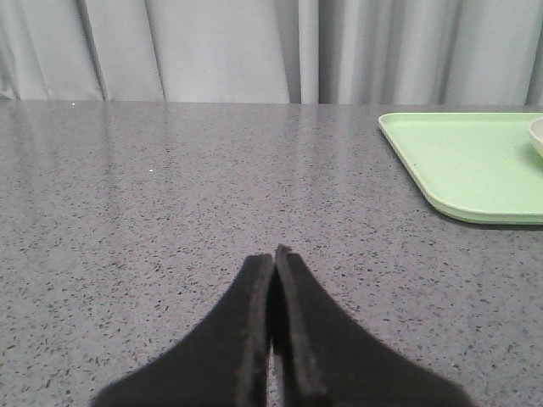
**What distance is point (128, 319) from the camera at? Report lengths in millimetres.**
217 mm.

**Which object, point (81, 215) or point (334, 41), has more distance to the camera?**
Point (334, 41).

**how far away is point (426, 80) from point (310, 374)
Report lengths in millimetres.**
633 mm.

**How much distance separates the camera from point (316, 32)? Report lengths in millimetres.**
595 mm.

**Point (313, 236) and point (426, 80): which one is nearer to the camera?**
Point (313, 236).

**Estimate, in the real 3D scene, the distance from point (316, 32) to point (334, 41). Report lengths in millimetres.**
38 mm.

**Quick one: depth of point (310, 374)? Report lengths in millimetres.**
64 mm.

